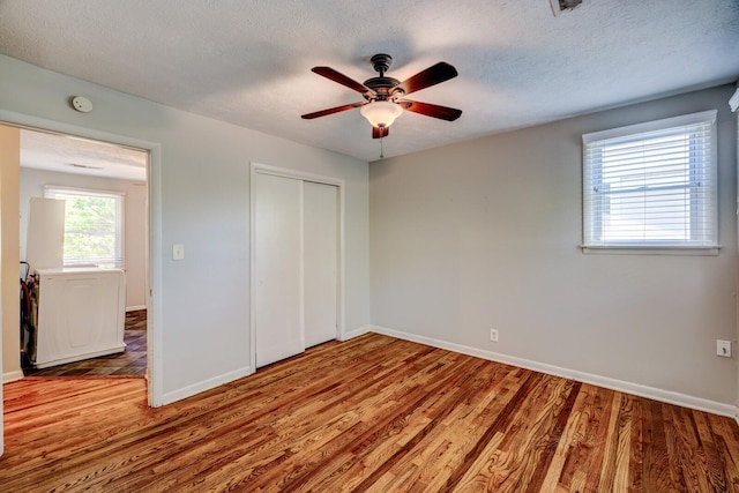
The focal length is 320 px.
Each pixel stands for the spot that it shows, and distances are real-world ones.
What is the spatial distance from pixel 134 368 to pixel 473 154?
430 cm

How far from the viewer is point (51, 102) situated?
6.96ft

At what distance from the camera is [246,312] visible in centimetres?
321

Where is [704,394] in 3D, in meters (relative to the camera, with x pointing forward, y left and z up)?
(2.45, -2.54, -1.12)

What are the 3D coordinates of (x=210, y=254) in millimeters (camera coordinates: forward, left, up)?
(2926, 1436, -73)

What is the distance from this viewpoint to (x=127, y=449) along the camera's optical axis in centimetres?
204

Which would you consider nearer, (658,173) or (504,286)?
(658,173)

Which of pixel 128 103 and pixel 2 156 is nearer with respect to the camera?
pixel 128 103

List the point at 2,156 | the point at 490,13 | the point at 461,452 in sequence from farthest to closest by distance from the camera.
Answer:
the point at 2,156, the point at 461,452, the point at 490,13

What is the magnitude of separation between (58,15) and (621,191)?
12.8 feet

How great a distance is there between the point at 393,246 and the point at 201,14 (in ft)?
10.5

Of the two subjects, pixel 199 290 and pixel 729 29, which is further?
pixel 199 290

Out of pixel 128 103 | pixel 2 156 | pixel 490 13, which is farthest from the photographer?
pixel 2 156

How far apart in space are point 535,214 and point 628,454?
2.01 meters

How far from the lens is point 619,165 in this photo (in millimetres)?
2748

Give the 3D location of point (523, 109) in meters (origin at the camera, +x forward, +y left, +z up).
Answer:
(2.75, -1.31, 1.17)

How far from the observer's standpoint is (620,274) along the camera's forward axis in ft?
9.05

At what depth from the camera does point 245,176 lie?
3.18 m

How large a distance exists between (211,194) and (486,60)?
2440 mm

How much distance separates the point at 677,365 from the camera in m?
2.55

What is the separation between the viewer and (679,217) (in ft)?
8.24

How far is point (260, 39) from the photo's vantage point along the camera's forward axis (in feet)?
5.88

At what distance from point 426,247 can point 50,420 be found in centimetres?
369
